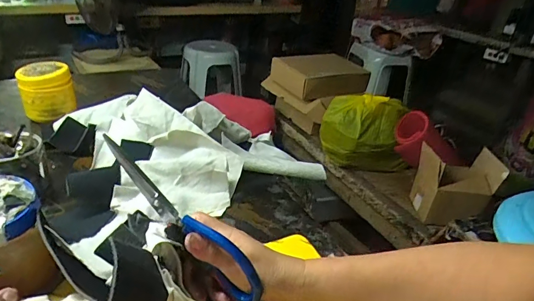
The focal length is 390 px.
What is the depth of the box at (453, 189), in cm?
97.2
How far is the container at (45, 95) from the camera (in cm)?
76.6
